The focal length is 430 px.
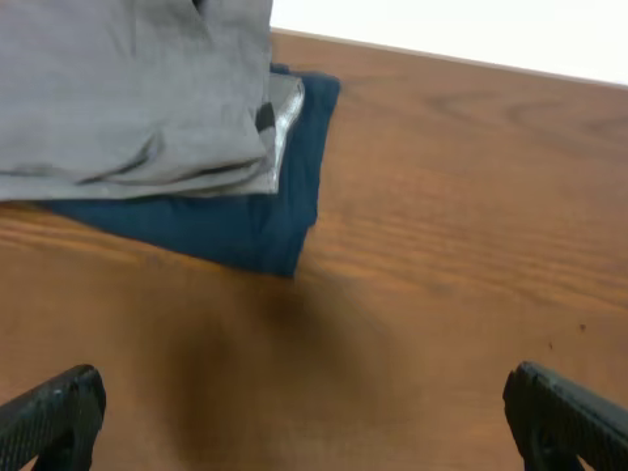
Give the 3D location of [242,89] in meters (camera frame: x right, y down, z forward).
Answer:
(-0.056, -0.113, 0.328)

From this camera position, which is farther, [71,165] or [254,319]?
[254,319]

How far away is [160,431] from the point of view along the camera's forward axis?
0.252 metres

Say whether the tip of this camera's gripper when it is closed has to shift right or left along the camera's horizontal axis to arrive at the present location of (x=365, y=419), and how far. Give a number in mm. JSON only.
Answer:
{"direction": "right", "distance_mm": 36}

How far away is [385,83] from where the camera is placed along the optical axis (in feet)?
1.591

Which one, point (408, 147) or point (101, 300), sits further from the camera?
point (408, 147)

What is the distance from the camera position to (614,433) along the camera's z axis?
0.066 metres

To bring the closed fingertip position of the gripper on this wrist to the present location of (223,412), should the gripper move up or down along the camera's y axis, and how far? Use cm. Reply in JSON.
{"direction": "down", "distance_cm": 7.7}

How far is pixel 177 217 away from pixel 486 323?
24.3 centimetres

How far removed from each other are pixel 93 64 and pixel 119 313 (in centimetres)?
19.6

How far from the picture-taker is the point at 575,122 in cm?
50.1

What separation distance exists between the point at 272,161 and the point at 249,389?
5.96 inches

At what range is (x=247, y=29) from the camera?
0.379 meters

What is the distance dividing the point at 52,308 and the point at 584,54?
656mm

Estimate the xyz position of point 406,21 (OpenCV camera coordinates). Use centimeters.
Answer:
(11.4, -26.5, 52.5)

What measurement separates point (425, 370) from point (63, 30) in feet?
1.268

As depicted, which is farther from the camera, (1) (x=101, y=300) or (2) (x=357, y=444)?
(1) (x=101, y=300)

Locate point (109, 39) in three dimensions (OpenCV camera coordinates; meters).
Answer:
(-0.169, -0.161, 0.345)

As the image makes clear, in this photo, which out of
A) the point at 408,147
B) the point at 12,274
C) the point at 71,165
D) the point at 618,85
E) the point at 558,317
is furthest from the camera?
the point at 618,85

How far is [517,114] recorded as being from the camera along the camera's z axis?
0.491 meters

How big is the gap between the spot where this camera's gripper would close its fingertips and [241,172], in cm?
19.8

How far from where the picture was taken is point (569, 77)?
0.557 meters

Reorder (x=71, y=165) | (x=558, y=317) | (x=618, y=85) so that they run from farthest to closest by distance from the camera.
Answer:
1. (x=618, y=85)
2. (x=558, y=317)
3. (x=71, y=165)

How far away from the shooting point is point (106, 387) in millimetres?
260

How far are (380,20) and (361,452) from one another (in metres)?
0.481

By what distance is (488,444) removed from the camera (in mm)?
279

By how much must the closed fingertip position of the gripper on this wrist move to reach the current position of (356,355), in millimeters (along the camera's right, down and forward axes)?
(32, 50, 204)
